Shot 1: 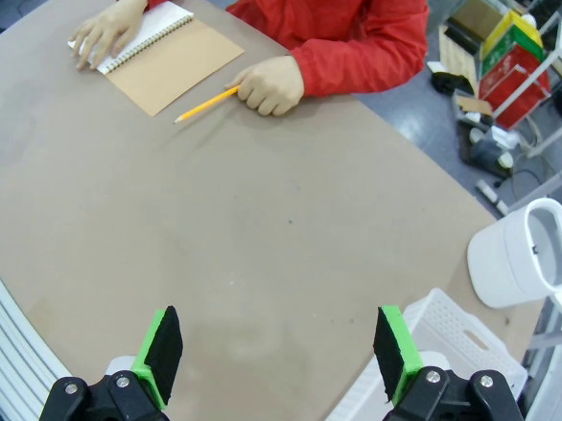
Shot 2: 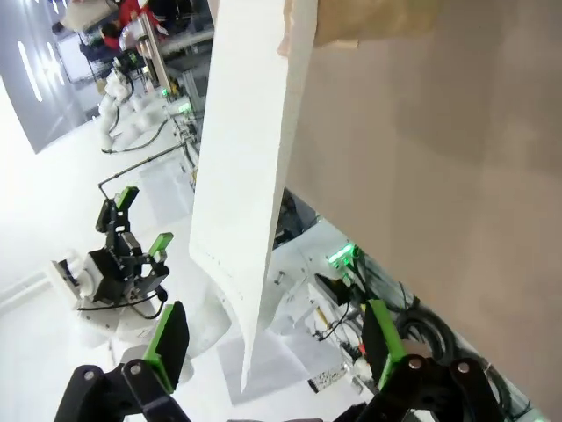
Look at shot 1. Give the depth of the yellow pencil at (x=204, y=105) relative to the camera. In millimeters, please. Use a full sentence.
From where the picture was taken, the yellow pencil at (x=204, y=105) is about 482 millimetres away.

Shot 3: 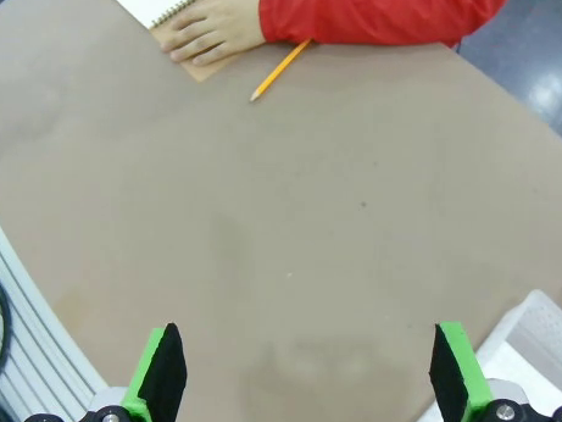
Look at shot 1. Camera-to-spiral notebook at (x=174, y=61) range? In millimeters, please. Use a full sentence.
The spiral notebook at (x=174, y=61) lies at roughly 540 millimetres from the camera.

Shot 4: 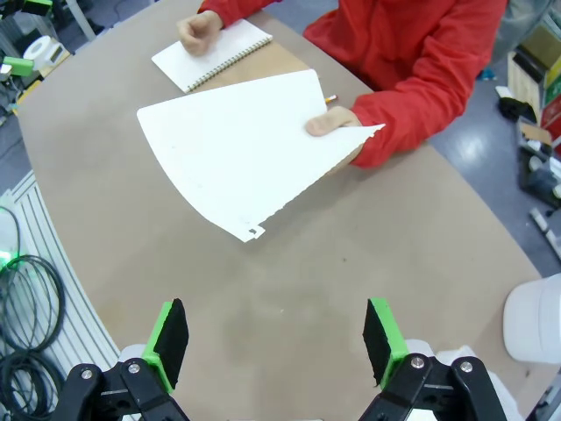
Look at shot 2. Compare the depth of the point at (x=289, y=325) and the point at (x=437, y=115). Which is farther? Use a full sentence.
Of the point at (x=289, y=325) and the point at (x=437, y=115), the camera is farther from the point at (x=289, y=325).

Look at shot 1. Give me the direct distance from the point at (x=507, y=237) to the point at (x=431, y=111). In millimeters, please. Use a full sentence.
The point at (x=431, y=111) lies at a distance from the point at (x=507, y=237) of about 1650 millimetres.

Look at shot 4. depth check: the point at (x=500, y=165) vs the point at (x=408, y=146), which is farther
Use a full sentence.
Looking at the point at (x=500, y=165) and the point at (x=408, y=146), the one further back is the point at (x=500, y=165).

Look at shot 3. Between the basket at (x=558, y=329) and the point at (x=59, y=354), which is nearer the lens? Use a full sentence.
Between the point at (x=59, y=354) and the basket at (x=558, y=329), the one more in the foreground is the basket at (x=558, y=329).

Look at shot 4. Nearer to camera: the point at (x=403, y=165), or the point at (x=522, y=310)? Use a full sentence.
Checking the point at (x=403, y=165) against the point at (x=522, y=310), the one with less depth is the point at (x=522, y=310).

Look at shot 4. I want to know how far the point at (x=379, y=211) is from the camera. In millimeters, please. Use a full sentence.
The range from the camera to the point at (x=379, y=211) is 464 millimetres.

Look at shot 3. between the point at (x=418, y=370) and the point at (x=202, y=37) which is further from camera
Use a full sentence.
Of the point at (x=418, y=370) and the point at (x=202, y=37), the more distant from the viewpoint is the point at (x=202, y=37).

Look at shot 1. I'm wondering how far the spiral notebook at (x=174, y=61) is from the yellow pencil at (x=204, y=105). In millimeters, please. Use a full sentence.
The 3D distance between the yellow pencil at (x=204, y=105) and the spiral notebook at (x=174, y=61) comes to 137 millimetres.

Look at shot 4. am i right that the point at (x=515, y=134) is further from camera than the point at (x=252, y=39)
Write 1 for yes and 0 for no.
1

